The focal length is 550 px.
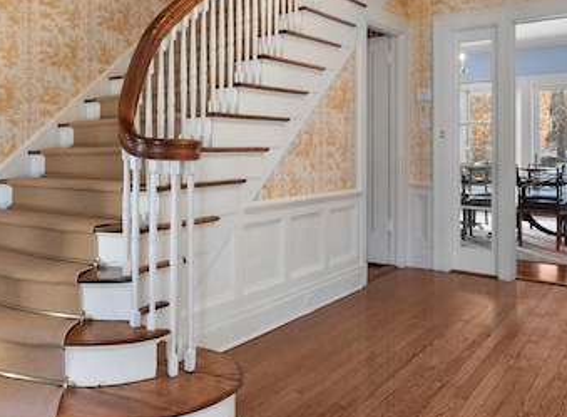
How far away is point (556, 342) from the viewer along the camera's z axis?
12.2 feet

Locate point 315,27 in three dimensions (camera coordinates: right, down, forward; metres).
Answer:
(0.23, -1.35, 4.04)

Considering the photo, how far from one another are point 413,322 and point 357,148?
1476 millimetres

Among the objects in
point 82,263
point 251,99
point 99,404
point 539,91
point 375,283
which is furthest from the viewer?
point 539,91

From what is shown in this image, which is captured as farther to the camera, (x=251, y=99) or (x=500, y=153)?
(x=500, y=153)

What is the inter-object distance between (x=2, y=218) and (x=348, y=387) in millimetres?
2133

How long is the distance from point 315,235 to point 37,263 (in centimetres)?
207

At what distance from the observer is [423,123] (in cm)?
554

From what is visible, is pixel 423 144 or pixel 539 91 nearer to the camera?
pixel 423 144

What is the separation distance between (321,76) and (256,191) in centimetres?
118

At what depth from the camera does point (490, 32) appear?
17.0 feet

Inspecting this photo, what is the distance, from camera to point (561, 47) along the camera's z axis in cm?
959

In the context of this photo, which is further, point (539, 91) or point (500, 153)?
point (539, 91)

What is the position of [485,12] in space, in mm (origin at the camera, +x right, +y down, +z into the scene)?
(1826, -1801, 5141)

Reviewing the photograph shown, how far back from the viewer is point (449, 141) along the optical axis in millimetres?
5403

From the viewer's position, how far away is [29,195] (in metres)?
3.37

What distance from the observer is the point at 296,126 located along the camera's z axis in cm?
392

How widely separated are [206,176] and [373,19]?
100 inches

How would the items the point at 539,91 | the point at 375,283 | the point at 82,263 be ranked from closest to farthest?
the point at 82,263 < the point at 375,283 < the point at 539,91

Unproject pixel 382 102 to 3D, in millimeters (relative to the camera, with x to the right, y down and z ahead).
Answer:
(971, -1074, 5627)

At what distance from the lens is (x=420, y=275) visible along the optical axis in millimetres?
5395

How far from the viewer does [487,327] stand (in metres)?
3.95

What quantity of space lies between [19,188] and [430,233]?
382 cm
